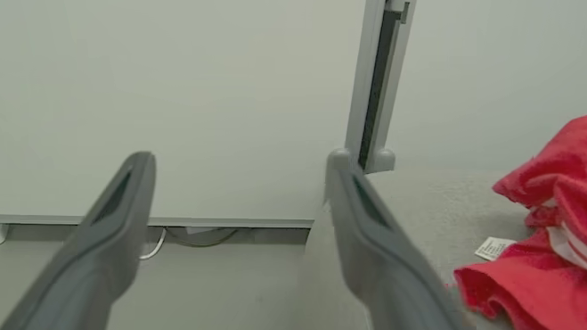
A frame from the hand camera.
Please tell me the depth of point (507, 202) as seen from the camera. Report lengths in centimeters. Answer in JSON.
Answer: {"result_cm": 45.9}
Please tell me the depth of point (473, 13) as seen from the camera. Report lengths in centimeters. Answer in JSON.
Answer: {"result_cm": 69.6}
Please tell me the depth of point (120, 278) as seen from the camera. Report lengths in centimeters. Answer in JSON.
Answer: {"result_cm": 8.2}
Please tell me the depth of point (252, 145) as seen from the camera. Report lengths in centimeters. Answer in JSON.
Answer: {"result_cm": 77.5}
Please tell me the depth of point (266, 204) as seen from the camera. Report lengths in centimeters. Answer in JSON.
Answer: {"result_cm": 84.2}
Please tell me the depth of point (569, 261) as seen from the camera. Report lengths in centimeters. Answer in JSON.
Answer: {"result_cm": 34.3}
